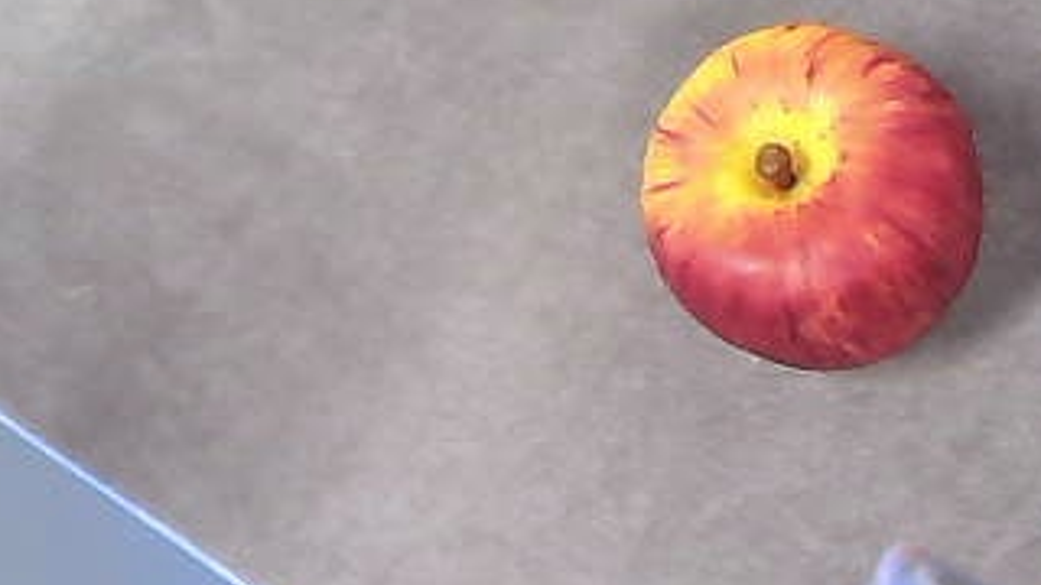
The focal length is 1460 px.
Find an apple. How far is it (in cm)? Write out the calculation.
Pixel: (814, 199)
Opposite edges: (813, 24), (813, 368)
Size in pixels = 368 - 24 = 344 px
Real size ≈ 7.1 cm
Depth = focal length × real size / size in pixels = 1460 × 7.1 / 344 = 30.1 cm
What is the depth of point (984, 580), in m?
0.317
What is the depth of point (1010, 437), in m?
0.324
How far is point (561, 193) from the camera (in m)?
0.384
